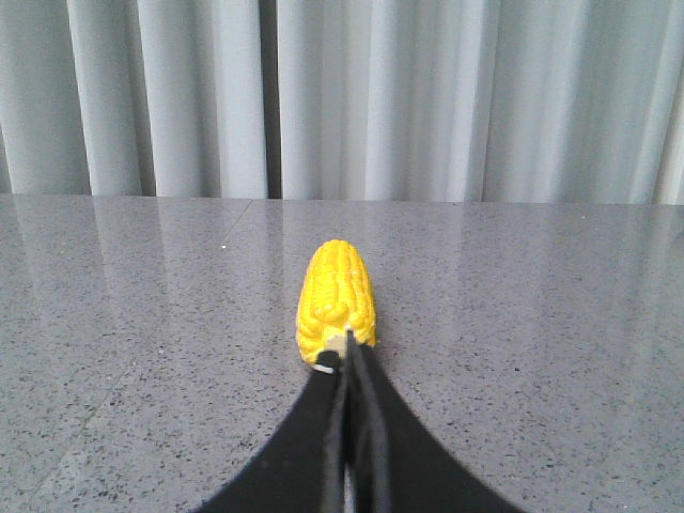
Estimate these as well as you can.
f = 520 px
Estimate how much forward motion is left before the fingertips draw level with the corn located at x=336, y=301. 16.8cm more.
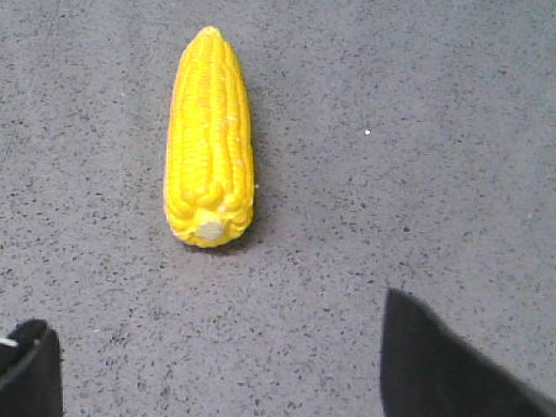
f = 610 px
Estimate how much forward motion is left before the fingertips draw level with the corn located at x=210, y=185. 18.0cm more.
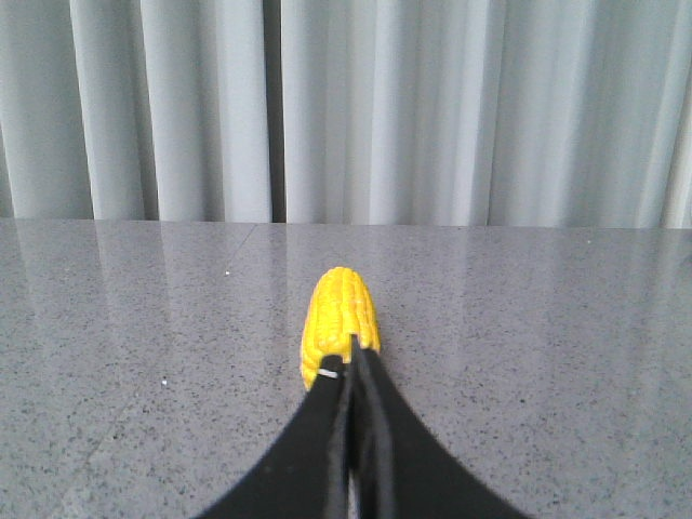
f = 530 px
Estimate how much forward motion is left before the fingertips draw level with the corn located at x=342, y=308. 19.5cm more.
